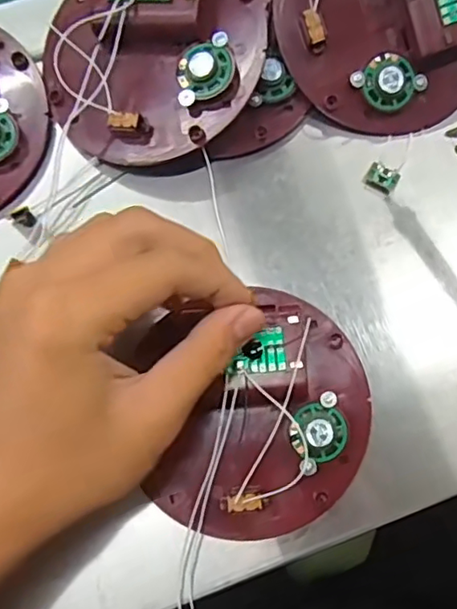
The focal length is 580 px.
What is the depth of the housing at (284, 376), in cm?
28.6
